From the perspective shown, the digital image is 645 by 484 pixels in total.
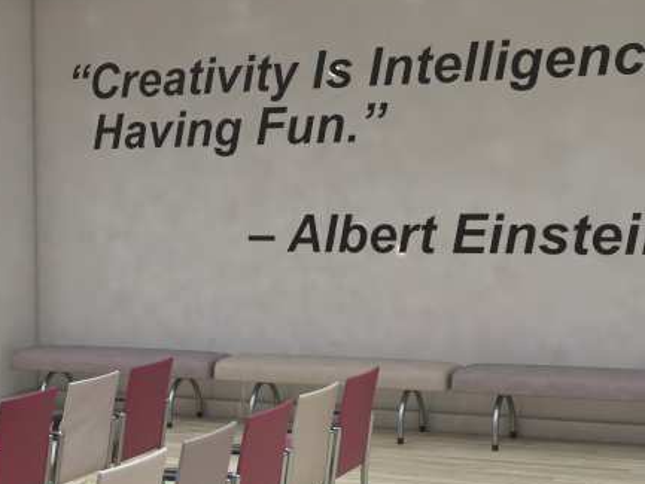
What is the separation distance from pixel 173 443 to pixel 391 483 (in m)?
1.99

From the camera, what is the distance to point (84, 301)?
11.1 meters

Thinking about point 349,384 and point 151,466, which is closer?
point 151,466

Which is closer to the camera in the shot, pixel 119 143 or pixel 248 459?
pixel 248 459

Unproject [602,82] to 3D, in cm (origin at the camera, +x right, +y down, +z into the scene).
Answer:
(197, -112, 929)

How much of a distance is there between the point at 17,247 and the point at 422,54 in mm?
3776

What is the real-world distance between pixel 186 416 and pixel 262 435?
504 cm

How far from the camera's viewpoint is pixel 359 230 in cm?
1006

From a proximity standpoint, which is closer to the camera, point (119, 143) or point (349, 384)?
point (349, 384)

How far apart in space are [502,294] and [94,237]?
3497 millimetres

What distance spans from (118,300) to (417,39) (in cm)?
331

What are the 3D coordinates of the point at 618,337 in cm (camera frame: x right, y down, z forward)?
(208, 66, 934)

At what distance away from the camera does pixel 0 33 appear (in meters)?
10.7

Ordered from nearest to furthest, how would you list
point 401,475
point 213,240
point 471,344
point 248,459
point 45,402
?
1. point 248,459
2. point 45,402
3. point 401,475
4. point 471,344
5. point 213,240

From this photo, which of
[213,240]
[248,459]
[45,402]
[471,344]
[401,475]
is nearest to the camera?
[248,459]

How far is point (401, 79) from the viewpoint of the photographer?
9.87m

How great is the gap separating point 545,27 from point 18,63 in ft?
14.5

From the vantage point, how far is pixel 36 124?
439 inches

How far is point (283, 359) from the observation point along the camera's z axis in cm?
983

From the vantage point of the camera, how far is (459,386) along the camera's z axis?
30.2 feet

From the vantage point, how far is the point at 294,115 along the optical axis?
1022 centimetres

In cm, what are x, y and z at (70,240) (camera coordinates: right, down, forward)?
(-212, -1, 1107)

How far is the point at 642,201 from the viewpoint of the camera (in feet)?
30.3
